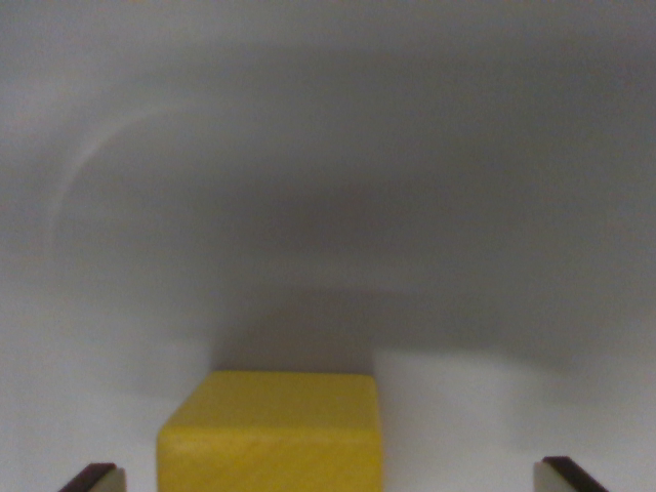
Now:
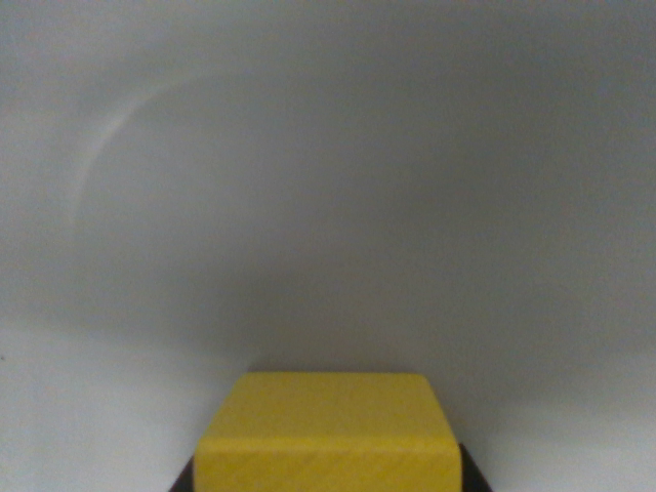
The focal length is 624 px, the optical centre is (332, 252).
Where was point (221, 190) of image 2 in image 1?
[189, 211]
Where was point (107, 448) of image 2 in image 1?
[84, 442]
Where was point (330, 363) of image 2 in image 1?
[285, 366]
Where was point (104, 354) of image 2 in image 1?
[82, 357]
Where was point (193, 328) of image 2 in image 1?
[162, 334]
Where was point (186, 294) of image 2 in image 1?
[156, 304]
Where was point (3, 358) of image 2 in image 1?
out of view
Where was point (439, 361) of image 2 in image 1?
[382, 364]
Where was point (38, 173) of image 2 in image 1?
[24, 195]
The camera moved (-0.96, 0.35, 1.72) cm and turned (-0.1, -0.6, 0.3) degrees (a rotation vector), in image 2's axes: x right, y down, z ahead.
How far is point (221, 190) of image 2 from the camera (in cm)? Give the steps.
Same point in image 1: (189, 211)
Lens distortion: small
Corrected for the turn = (189, 211) rotated by (0.1, 0.6, -0.3) degrees = (196, 211)
Shift in x = 196 - 221 = -25 px
Pixels from centre = 196 - 332 = -136 px
Depth = (focal length * move right - pixels from centre * move ahead) / shift = (624 * (-0.96) - (-136) * 1.72) / (-25) = (-599.04 - (-233.92)) / (-25) = -365.12 / (-25) = 14.6 cm
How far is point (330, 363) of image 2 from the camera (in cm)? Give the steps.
Same point in image 1: (285, 366)
Lens distortion: small
Corrected for the turn = (285, 366) rotated by (0.1, 0.6, -0.3) degrees = (292, 365)
Shift in x = 292 - 330 = -38 px
Pixels from centre = 292 - 332 = -40 px
Depth = (focal length * move right - pixels from centre * move ahead) / shift = (624 * (-0.96) - (-40) * 1.72) / (-38) = (-599.04 - (-68.8)) / (-38) = -530.24 / (-38) = 14.0 cm
